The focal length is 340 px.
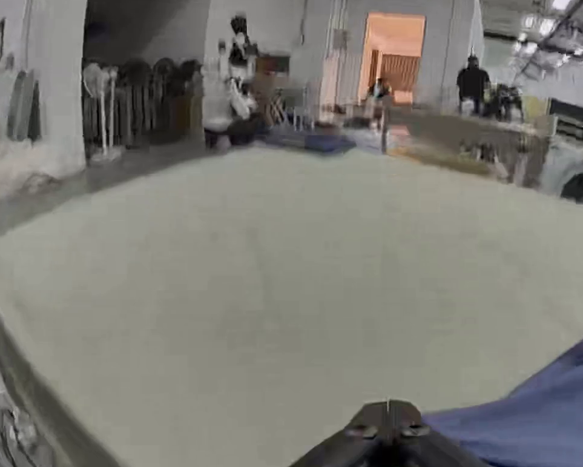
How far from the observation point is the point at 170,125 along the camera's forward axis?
4.453 metres

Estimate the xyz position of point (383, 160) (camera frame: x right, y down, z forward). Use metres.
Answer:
(0.276, -0.227, 1.021)

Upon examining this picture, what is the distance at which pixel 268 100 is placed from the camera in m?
4.559

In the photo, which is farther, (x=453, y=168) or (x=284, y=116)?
(x=284, y=116)

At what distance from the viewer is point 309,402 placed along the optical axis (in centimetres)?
23.6

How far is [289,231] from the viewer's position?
50.8 cm

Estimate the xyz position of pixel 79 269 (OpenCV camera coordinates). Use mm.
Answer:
(-273, 40, 395)

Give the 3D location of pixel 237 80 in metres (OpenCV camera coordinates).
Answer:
(-0.667, -1.673, 3.616)

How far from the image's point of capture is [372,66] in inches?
238.04

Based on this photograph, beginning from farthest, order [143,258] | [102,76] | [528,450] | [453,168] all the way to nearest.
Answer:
[102,76] → [453,168] → [143,258] → [528,450]

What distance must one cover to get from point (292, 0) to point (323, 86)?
1761 millimetres

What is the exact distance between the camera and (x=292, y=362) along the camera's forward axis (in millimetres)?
273

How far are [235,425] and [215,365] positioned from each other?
61 mm

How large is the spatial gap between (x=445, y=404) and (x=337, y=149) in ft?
2.981

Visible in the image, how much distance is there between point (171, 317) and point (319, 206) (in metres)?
0.353

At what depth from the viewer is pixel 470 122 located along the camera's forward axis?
1429mm

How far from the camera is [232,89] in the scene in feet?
11.922

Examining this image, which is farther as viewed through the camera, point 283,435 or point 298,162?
point 298,162

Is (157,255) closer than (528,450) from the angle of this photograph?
No

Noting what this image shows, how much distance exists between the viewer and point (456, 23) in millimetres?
4940

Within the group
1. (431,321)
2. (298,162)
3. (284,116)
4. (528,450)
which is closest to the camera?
(528,450)

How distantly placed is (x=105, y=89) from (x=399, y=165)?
3.711 meters

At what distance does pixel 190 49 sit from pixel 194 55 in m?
0.135
